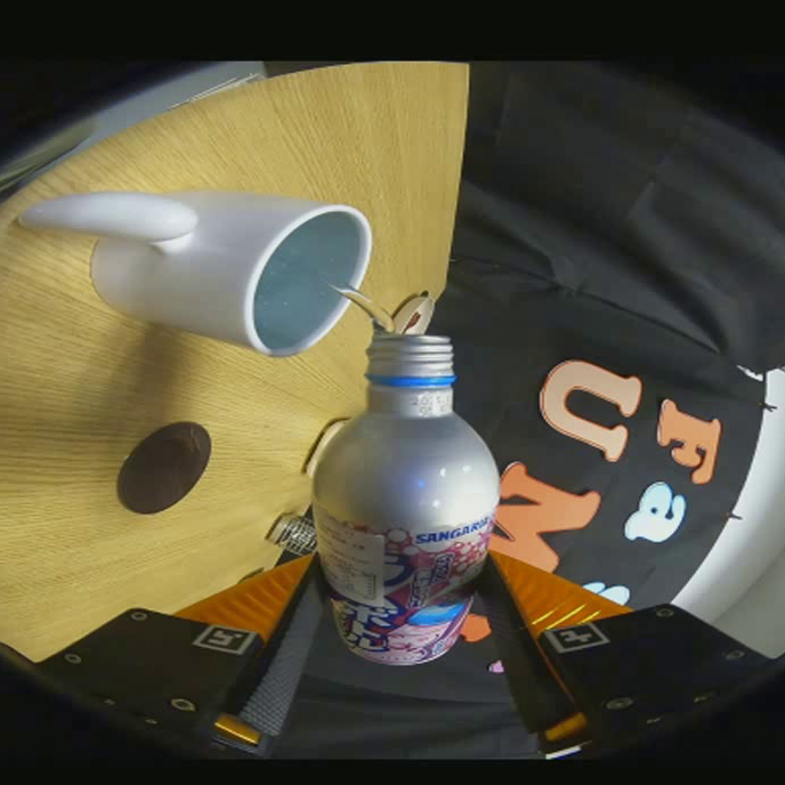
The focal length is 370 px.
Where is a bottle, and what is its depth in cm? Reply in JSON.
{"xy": [405, 483], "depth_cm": 10.4}
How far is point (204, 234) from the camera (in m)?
0.086
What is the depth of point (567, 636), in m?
0.069
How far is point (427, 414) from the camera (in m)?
0.115
